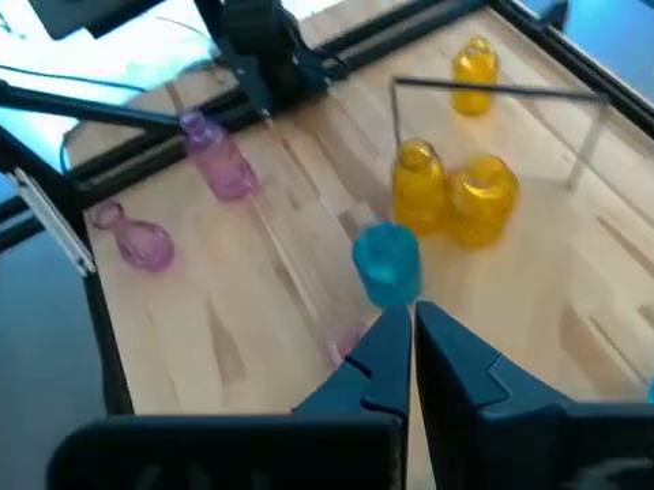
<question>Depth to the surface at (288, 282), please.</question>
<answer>558 millimetres</answer>
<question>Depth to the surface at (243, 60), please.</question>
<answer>697 millimetres</answer>
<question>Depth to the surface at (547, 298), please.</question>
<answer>433 millimetres</answer>
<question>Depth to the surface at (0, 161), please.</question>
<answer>575 millimetres</answer>
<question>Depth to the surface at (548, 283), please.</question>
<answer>440 millimetres</answer>
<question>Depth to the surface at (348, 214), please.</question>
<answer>585 millimetres</answer>
